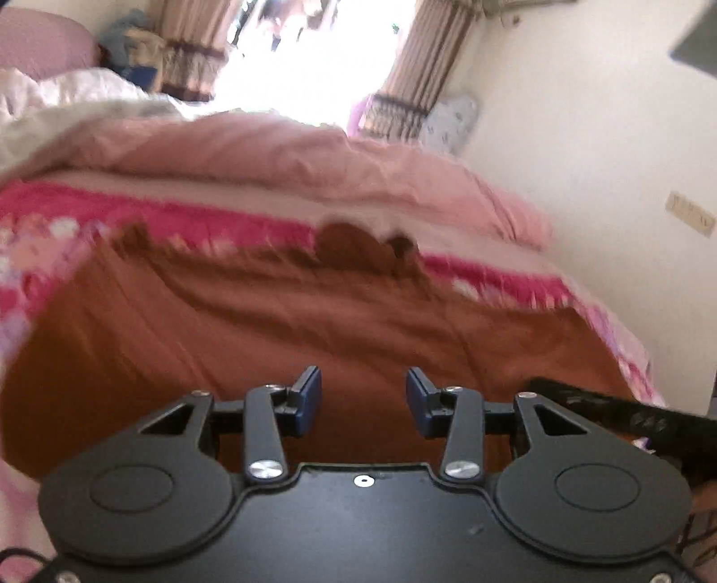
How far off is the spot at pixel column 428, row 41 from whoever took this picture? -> About 1.98 meters.
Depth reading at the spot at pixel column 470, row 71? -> About 2.22 meters.
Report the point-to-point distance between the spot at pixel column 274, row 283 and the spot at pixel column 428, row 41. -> About 2.60 meters.
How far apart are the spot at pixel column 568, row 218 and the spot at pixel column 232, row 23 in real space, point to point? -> About 2.40 meters.
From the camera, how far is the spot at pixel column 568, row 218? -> About 1.45 meters.
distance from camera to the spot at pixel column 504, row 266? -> About 0.75 meters.
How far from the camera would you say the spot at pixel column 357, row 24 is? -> About 2.21 meters.
